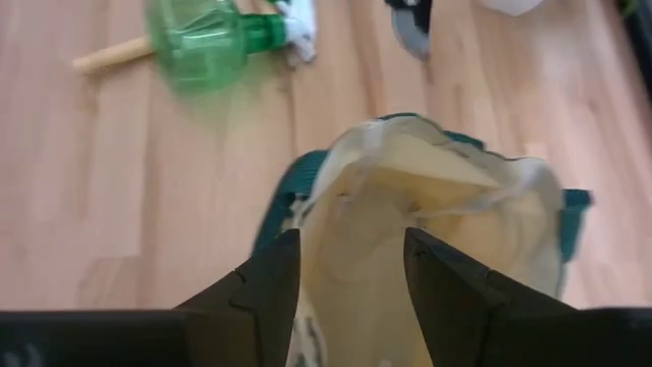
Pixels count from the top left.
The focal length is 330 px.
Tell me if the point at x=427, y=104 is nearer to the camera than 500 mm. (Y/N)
Y
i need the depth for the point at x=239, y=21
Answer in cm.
About 28.2 cm.
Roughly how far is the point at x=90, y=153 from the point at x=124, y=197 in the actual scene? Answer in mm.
Approximately 55 mm.
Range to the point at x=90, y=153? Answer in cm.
Estimated at 29.9 cm.
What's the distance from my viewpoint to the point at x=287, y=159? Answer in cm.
31.2 cm from the camera.
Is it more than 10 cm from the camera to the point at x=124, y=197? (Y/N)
Y
